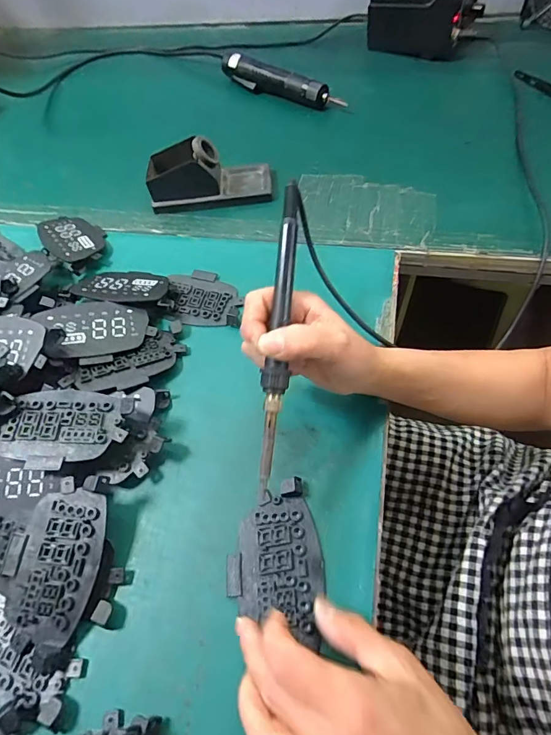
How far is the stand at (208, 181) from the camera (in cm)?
53.7
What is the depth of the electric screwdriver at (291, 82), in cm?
66.7
